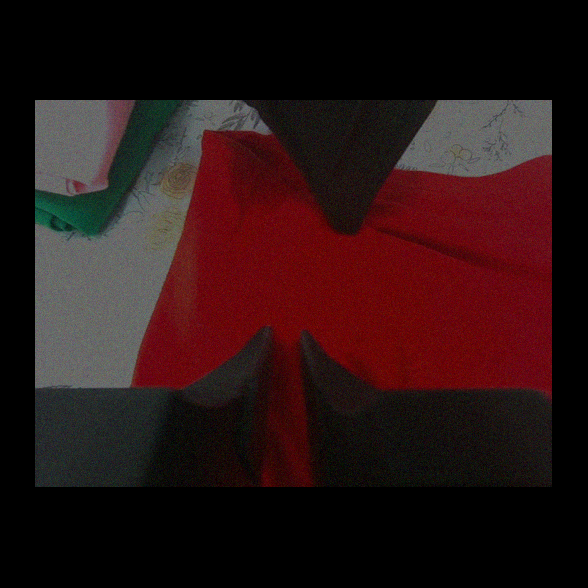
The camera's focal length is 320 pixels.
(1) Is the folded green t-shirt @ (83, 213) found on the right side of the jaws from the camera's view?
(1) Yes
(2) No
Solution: 2
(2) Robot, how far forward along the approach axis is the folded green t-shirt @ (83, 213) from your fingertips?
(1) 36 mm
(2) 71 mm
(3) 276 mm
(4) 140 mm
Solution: 2
